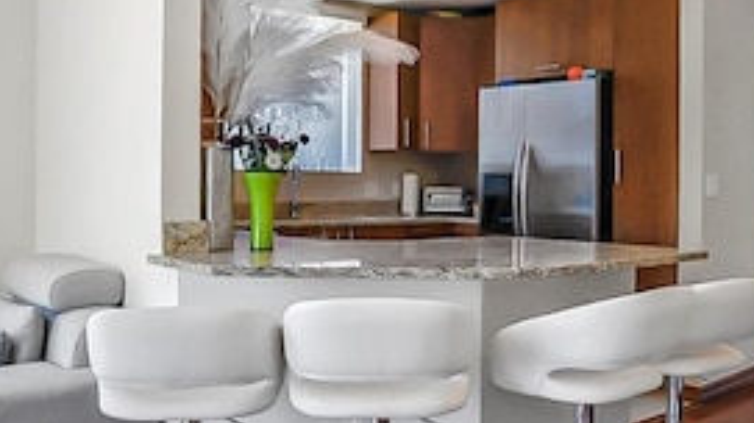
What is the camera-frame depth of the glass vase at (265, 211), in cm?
289.8
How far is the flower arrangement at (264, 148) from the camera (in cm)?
287.5
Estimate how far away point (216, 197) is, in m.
2.906
